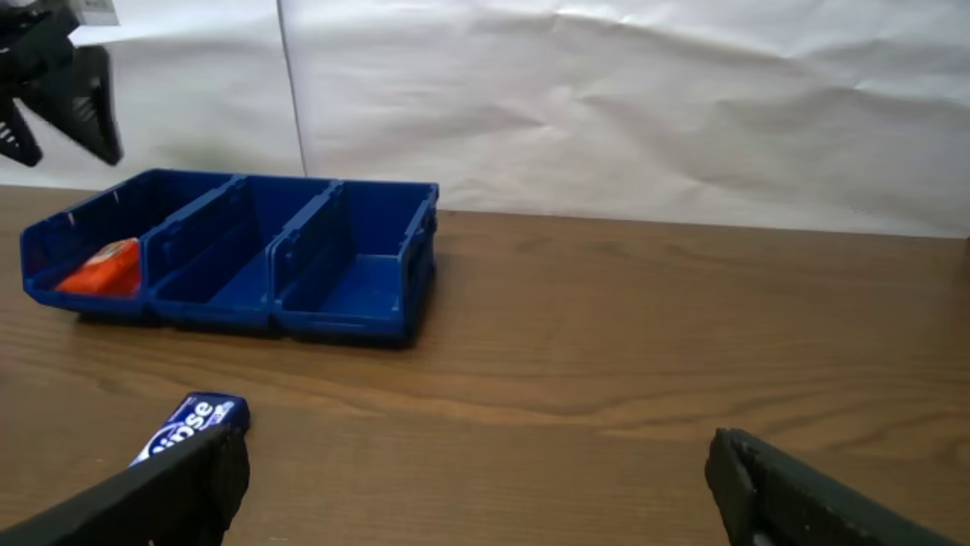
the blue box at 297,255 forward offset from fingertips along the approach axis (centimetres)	26.6
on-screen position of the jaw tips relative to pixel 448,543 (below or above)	above
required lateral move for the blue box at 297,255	left
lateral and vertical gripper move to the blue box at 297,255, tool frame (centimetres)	left: 14.7 / down: 9.1
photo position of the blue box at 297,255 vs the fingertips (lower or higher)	higher
